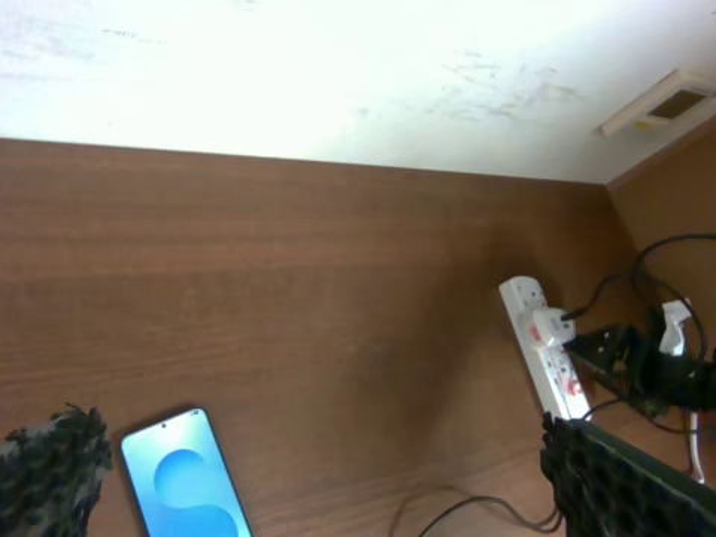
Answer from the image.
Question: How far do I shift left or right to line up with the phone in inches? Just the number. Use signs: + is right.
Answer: -4.7

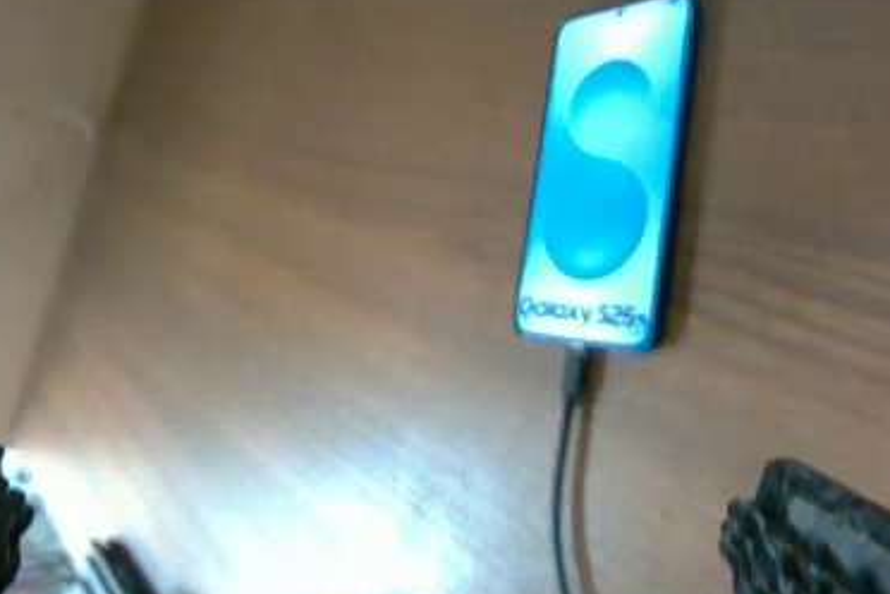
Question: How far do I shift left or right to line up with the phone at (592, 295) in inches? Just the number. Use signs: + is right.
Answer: 3.5

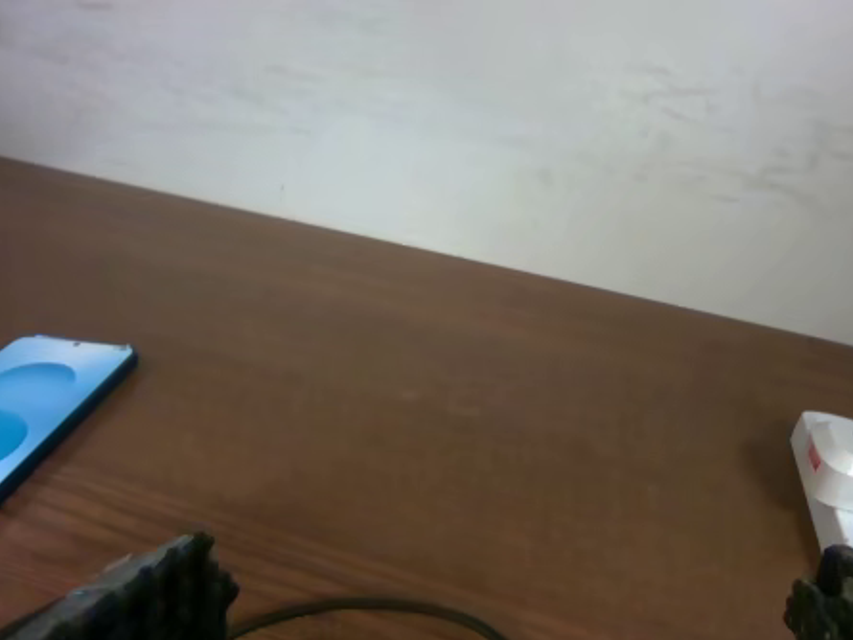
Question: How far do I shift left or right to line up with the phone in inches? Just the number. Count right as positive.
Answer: -11.0

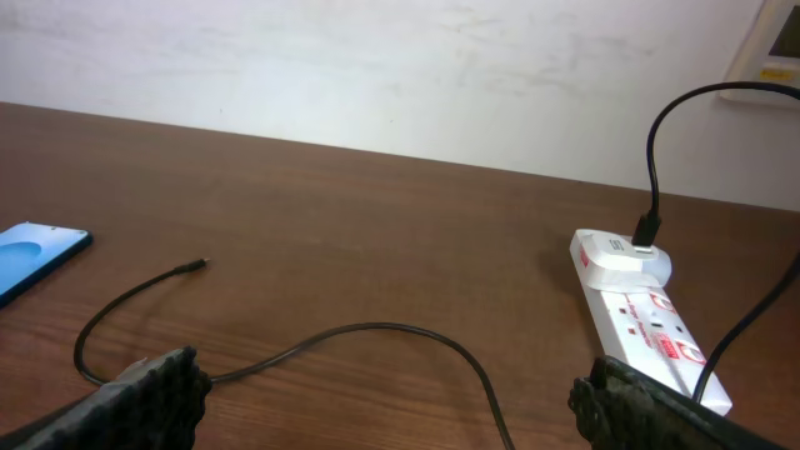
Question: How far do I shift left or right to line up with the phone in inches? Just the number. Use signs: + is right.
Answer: -12.5

